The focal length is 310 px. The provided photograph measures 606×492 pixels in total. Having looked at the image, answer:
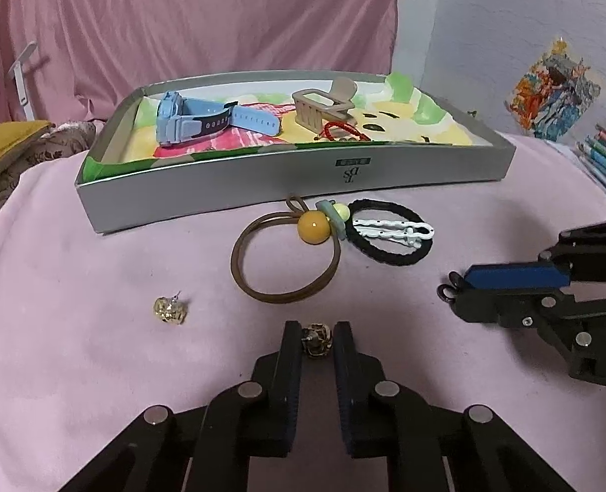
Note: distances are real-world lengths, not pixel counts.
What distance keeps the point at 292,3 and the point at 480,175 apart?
41.59 inches

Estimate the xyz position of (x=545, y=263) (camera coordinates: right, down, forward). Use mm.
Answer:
(121, 8, 118)

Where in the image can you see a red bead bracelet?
(341, 131)

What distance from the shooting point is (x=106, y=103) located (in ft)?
2.996

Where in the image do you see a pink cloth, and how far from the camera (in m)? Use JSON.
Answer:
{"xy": [73, 380], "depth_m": 0.098}

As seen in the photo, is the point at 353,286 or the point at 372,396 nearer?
the point at 372,396

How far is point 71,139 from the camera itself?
63.1 cm

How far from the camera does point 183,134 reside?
0.222m

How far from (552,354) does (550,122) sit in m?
0.944

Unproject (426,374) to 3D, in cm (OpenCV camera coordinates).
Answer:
(5.3, 5.5, 11.6)

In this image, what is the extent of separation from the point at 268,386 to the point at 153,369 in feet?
0.204

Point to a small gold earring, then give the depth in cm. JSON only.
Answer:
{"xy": [317, 339], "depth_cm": 12.2}

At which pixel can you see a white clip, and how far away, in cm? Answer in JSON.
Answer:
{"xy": [393, 233], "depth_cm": 16.9}

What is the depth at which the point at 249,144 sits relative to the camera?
240 millimetres

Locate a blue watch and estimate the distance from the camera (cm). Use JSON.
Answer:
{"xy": [202, 122], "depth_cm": 22.5}

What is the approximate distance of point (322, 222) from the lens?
158 millimetres

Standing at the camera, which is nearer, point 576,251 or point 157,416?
point 157,416

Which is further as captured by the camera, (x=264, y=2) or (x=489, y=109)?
(x=489, y=109)

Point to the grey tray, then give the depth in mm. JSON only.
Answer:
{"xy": [272, 184], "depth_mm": 172}

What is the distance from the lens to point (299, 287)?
5.68 inches

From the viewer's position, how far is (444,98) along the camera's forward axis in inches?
44.63

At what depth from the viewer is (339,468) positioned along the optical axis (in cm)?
8.8

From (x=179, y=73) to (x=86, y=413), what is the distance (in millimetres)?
1181
